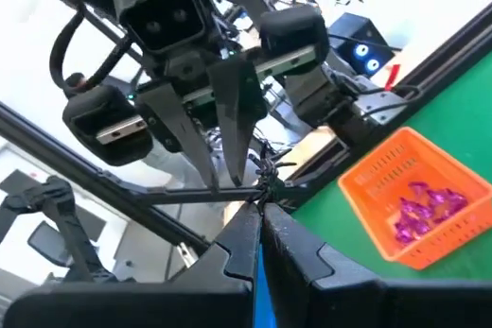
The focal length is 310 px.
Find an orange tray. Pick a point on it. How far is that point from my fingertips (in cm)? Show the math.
Where the fingertips would meet: pixel (266, 221), depth ≈ 10.9 cm
Orange tray: pixel (406, 161), depth ≈ 40.7 cm
Ahead = object depth − fingertip depth = 40.7 − 10.9 = 29.8 cm
Right of the fingertips ≈ 21.5 cm
Down from the fingertips ≈ -2.9 cm
Straight-line distance = √(ahead² + right² + down²) = √(29.8² + 21.5² + (-2.9)²) = 36.9 cm
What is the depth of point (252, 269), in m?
0.063
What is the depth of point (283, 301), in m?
0.077
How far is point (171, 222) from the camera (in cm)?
56.8
